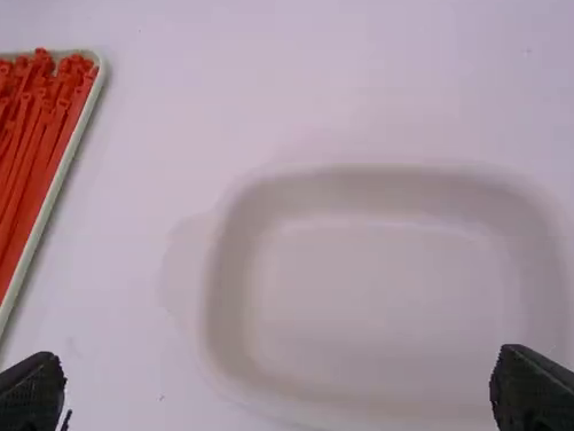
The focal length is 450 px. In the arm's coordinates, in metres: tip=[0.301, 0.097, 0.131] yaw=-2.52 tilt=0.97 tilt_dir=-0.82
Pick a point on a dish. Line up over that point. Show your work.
Dish: at (379, 295)
Where the gripper would land: (334, 419)
Error right in the picture ≈ 0.028 m
Error up in the picture ≈ 0.068 m
Picture right, in the arm's axes = (cos(yaw), sin(yaw)) = (cos(-2.52), sin(-2.52)) = (-0.813, -0.582)
Picture up, in the arm's axes = (-sin(yaw), cos(yaw)) = (0.582, -0.813)
Move = error right × picture right + error up × picture up = 0.028 × (-0.813, -0.582) + 0.068 × (0.582, -0.813) = (0.017, -0.072) m
New position = tip + move = (0.301, 0.097) + (0.017, -0.072) = (0.318, 0.025) m
Distance to move = √(0.017² + (-0.072)²) = 0.074 m
Lined up already (within 0.02 m)? 0.074 ≥ 0.02, so no
